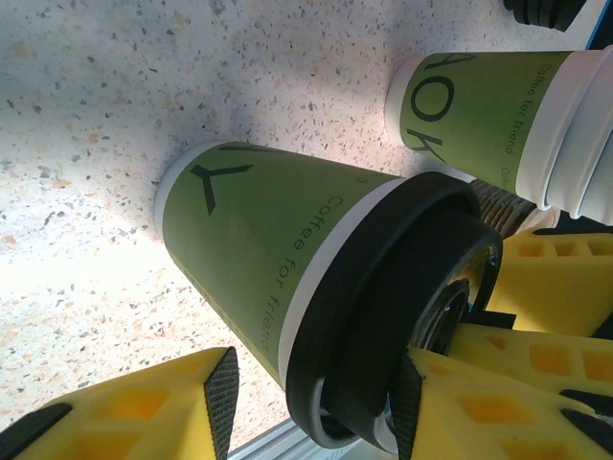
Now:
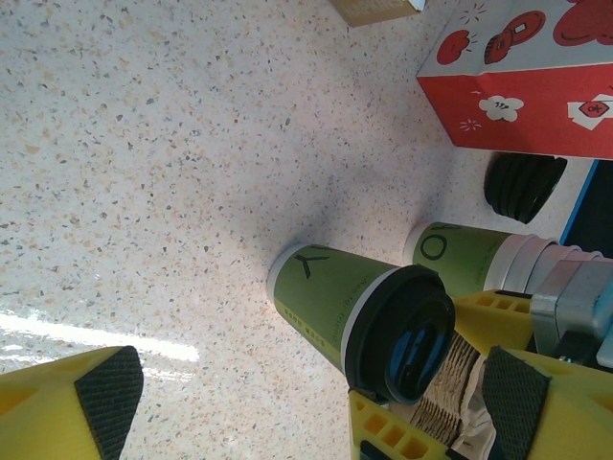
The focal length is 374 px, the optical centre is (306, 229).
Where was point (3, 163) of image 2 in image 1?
out of view
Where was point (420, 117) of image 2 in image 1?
out of view
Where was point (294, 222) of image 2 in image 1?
[162, 109]
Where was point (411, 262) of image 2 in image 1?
[398, 129]
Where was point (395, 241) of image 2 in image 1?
[369, 100]
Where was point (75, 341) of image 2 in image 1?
out of view
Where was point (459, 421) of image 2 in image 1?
hidden
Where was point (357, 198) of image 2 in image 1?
[287, 34]
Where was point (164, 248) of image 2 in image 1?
out of view
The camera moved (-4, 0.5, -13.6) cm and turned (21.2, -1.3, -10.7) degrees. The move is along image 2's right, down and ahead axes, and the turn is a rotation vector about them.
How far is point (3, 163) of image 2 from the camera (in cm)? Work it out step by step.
Match in image 1: out of view, so can't triangulate
Depth ≈ 17.1 cm
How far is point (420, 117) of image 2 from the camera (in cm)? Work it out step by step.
Match in image 1: out of view, so can't triangulate
Depth ≈ 36.1 cm
